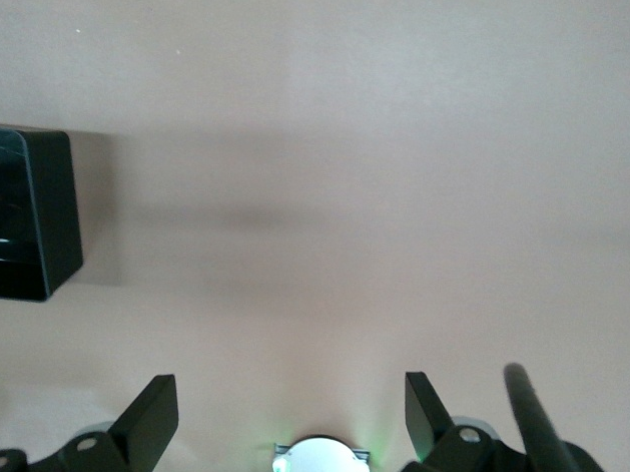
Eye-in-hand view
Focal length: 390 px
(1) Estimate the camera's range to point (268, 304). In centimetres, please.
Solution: 66.5
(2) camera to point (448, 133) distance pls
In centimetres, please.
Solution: 56.1
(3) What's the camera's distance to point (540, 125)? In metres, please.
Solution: 0.551
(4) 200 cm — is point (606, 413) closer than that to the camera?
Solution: Yes
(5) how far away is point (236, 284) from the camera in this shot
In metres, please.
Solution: 0.655
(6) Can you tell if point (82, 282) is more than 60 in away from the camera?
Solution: No
